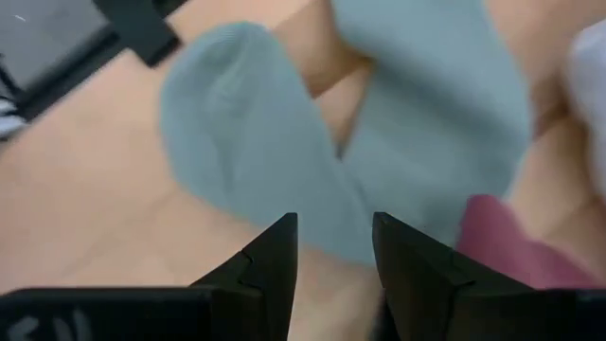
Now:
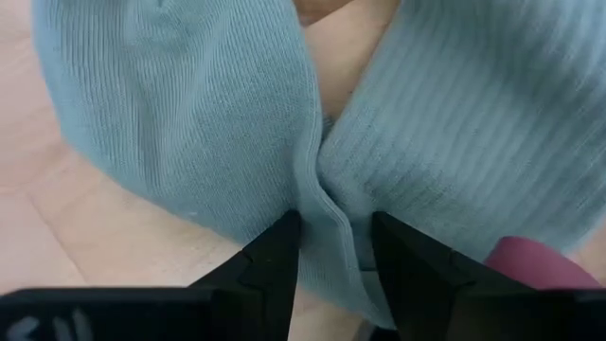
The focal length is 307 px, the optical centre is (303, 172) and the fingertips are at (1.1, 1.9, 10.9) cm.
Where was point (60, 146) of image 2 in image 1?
[174, 191]
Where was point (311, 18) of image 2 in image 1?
[317, 94]
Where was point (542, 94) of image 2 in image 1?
[472, 123]
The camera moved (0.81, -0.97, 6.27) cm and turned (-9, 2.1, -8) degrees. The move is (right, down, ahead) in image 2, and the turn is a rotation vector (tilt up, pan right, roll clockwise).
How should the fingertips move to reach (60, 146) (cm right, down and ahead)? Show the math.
In image 1: (174, 191)
Lens distortion: small
Without the rotation = (174, 191) rotated by (9, -2.1, 8) degrees = (162, 123)
Disparity in x = 162 - 60 = 102 px
Pixels from centre = 162 - 303 = -141 px
Depth = (focal length * move right - pixels from centre * move ahead) / disparity = (307 * 0.81 - (-141) * 6.27) / 102 = (248.67 - (-884.07)) / 102 = 1132.74 / 102 = 11.1 cm
Right of the camera = (x - centre x) * depth / focal length = (60 - 303) * 11.1 / 307 = -8.8 cm
Down from the camera = (y - centre y) * depth / focal length = (146 - 172) * 11.1 / 307 = -0.9 cm
Offset = (right, down, depth) - fingertips = (-8.8, -0.9, 11.1) - (1.1, 1.9, 10.9) = (-9.9, -2.8, 0.2) cm
Between the fingers? no
